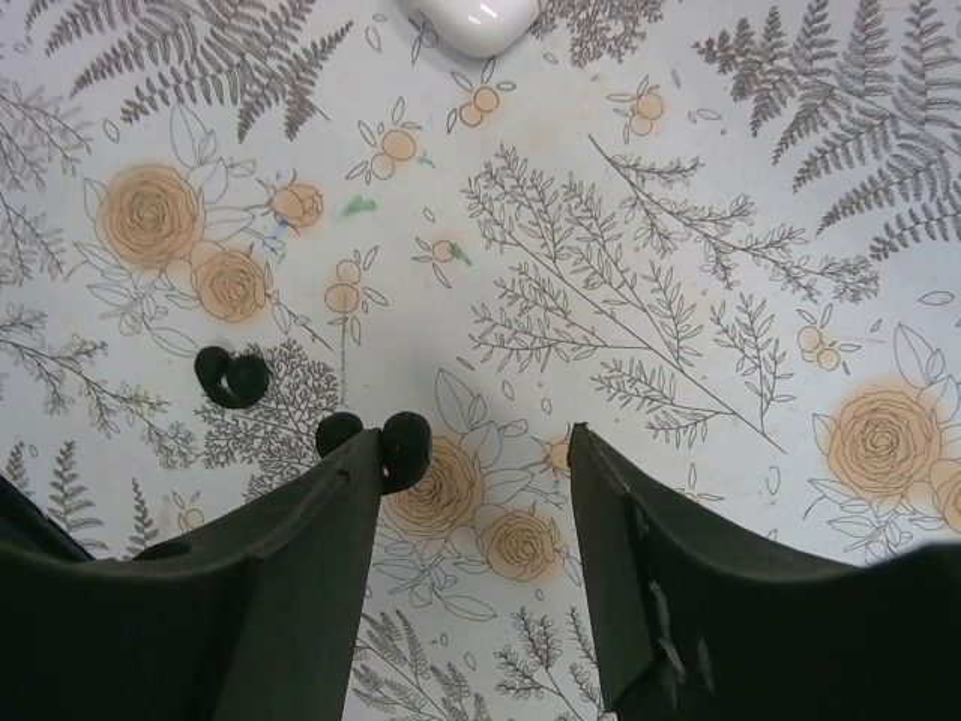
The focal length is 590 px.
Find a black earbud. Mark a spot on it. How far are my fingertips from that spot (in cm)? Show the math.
Where the fingertips would meet: pixel (475, 443), depth ≈ 14.9 cm
Black earbud: pixel (234, 383), depth ≈ 21.0 cm
Forward = object depth - fingertip depth = 21.0 - 14.9 = 6.1 cm
Right of the fingertips ≈ -8.7 cm
Down from the fingertips ≈ -1.3 cm
Total distance = √(forward² + right² + down²) = √(6.1² + (-8.7)² + (-1.3)²) = 10.7 cm
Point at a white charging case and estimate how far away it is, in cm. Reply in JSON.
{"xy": [478, 29], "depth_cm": 20.1}
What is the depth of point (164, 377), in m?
0.224
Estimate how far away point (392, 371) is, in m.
0.222
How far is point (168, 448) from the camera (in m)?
0.225
